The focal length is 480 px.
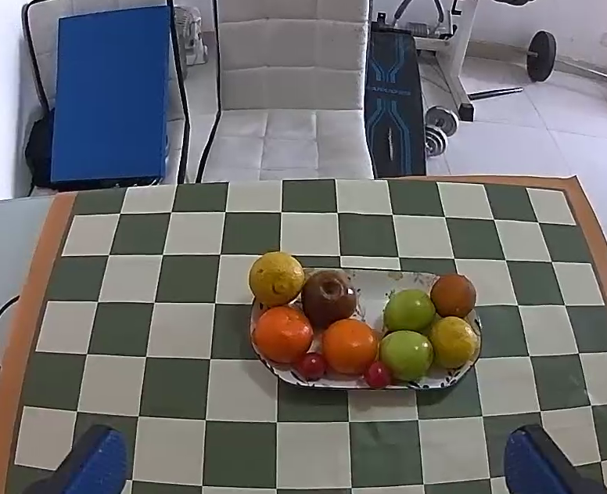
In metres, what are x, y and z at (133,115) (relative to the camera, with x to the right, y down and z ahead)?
(-0.399, -0.315, 1.055)

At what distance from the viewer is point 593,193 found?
176.0 cm

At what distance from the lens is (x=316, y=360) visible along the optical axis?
0.503 meters

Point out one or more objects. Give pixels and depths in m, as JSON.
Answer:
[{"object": "brown-red apple", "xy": [328, 299], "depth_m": 0.521}, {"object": "dark orange fruit", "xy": [454, 297], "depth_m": 0.524}, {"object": "white chair", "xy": [293, 72], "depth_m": 1.218}, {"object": "white patterned plate", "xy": [371, 281], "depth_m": 0.586}]

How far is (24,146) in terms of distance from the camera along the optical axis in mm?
1089

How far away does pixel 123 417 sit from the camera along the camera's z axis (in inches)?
19.32

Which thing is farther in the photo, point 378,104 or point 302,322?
point 378,104

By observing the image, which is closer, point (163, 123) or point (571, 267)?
point (571, 267)

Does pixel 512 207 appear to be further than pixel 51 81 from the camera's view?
No

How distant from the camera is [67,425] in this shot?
47.9 centimetres

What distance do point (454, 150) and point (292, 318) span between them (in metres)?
1.547

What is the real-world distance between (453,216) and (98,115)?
839mm

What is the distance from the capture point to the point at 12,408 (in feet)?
1.589

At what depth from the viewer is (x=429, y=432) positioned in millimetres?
490

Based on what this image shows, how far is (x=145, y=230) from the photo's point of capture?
2.133 ft

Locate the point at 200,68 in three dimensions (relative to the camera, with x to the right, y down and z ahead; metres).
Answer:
(-0.499, -0.874, 2.190)

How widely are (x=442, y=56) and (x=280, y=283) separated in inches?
81.23

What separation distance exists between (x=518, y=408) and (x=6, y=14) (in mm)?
1315
